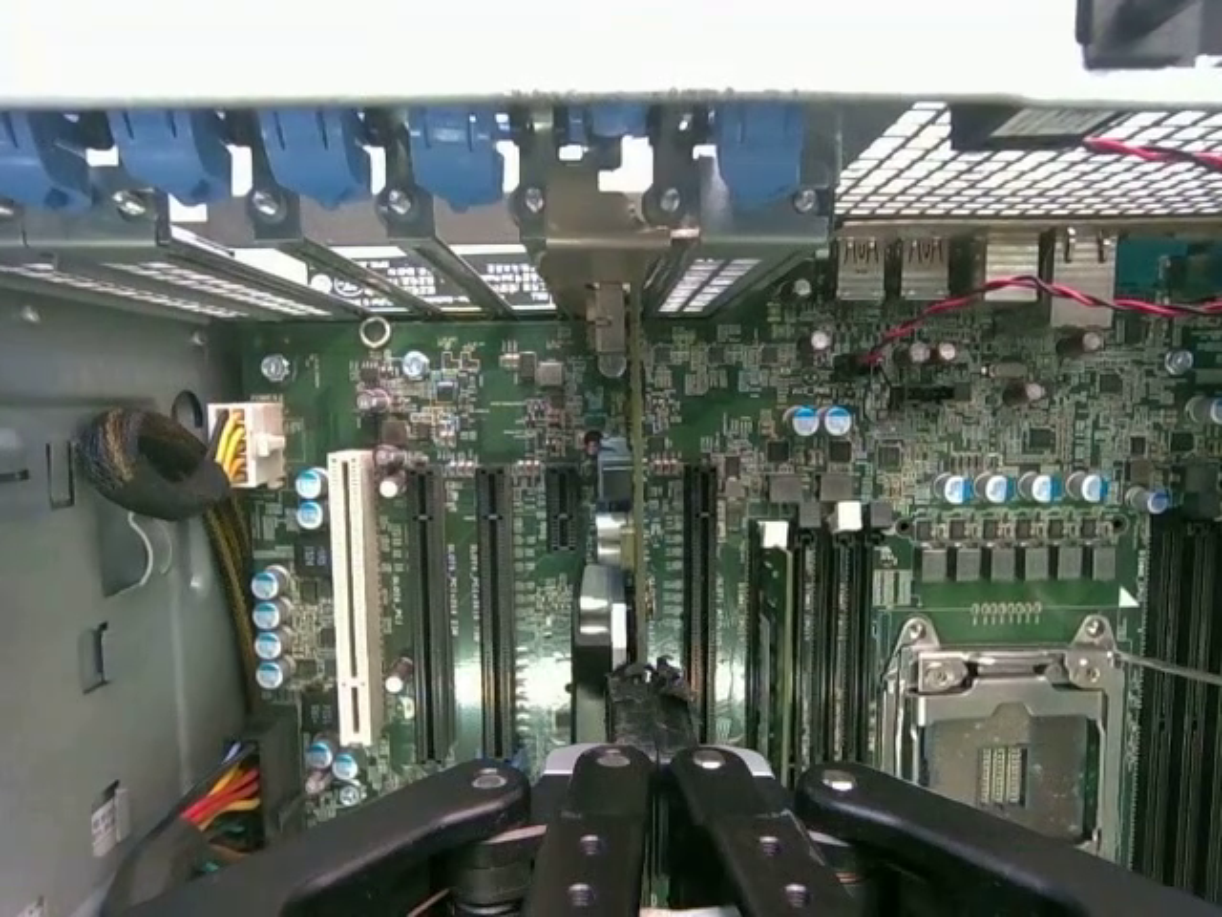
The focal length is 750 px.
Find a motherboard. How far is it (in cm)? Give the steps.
Location: (898, 553)
Endpoints: (253, 523), (1206, 572)
Apparent span = √((1206 - 253)² + (572 - 523)²) = 954 px
True span ≈ 29.1 cm
Depth = focal length × true span / apparent span = 750 × 29.1 / 954 = 22.9 cm
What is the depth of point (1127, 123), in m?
0.104
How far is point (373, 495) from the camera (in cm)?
22.1
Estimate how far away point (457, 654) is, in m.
0.230
